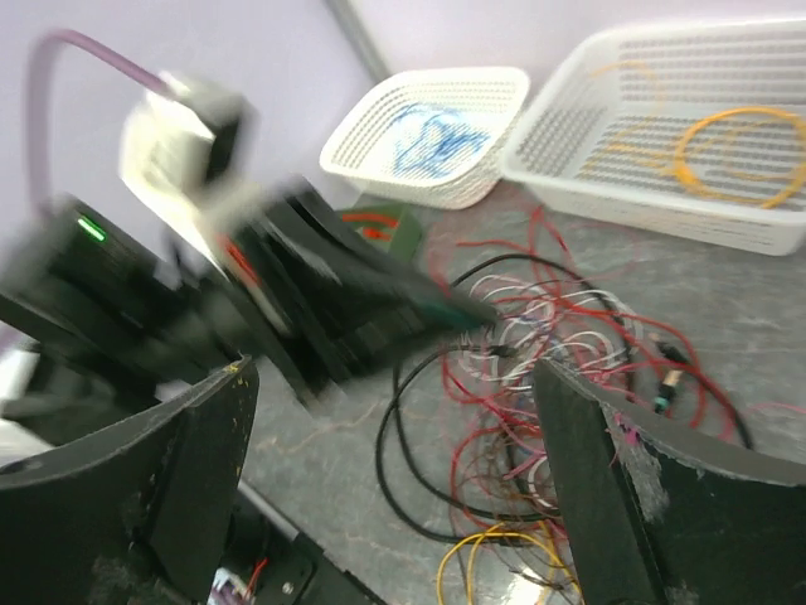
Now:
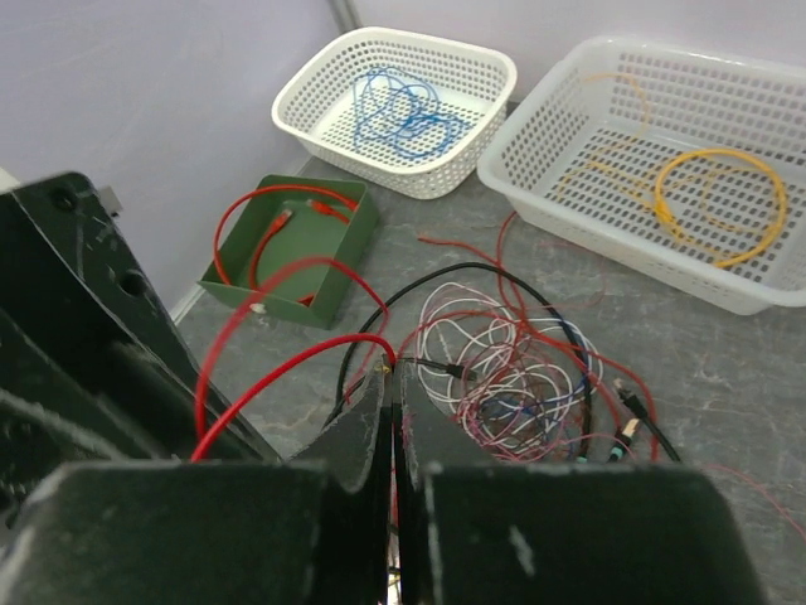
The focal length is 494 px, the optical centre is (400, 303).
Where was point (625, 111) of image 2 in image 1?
[638, 95]
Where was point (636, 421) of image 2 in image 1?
[680, 372]
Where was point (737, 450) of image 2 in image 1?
[791, 387]
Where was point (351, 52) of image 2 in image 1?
[388, 97]
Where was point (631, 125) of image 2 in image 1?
[647, 107]
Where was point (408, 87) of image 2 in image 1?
[438, 118]
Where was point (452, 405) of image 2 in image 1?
[499, 382]
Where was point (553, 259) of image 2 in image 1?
[584, 238]
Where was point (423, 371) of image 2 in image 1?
[469, 356]
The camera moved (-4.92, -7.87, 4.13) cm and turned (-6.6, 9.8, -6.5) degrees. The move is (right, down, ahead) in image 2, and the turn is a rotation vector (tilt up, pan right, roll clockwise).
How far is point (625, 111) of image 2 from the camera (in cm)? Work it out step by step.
Match in image 1: (638, 95)
Lens distortion: small
With the camera's turn undone = (638, 95) rotated by (6.6, -9.8, 6.5) degrees = (575, 66)
Shift in x = 575 - 625 = -50 px
Pixels from centre = 575 - 400 = 175 px
Depth = (focal length × move right - pixels from centre × move ahead) / shift = (494 × (-4.92) - 175 × 4.13) / (-50) = (-2430.48 - 722.75) / (-50) = -3153.23 / (-50) = 63.1 cm
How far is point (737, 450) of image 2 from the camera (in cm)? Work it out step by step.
Match in image 1: (791, 387)
Lens distortion: small
With the camera's turn undone = (791, 387) rotated by (6.6, -9.8, 6.5) degrees = (657, 357)
Shift in y = 357 - 450 = -93 px
Pixels from centre = 357 - 303 = 54 px
Depth = (focal length × move down - pixels from centre × move ahead) / shift = (494 × (-7.87) - 54 × 4.13) / (-93) = (-3887.78 - 223.02) / (-93) = -4110.8 / (-93) = 44.2 cm
